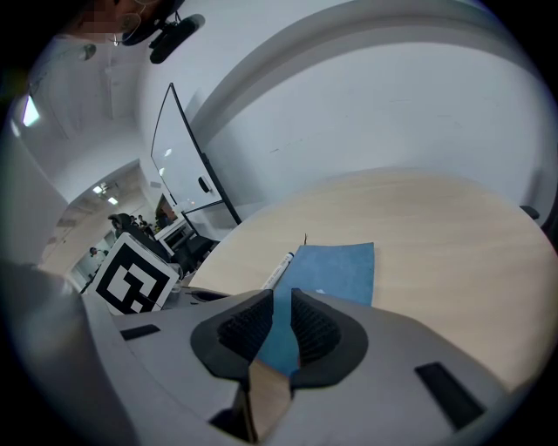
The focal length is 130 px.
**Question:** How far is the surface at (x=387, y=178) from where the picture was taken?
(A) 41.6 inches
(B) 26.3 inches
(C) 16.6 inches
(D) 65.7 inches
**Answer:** (C)

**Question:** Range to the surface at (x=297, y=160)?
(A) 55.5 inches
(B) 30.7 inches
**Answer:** (B)

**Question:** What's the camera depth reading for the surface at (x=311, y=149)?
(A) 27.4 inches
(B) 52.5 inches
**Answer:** (A)

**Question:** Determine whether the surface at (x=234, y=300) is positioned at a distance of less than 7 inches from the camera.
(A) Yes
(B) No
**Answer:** (A)

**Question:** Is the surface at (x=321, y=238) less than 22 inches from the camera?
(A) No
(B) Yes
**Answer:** (B)

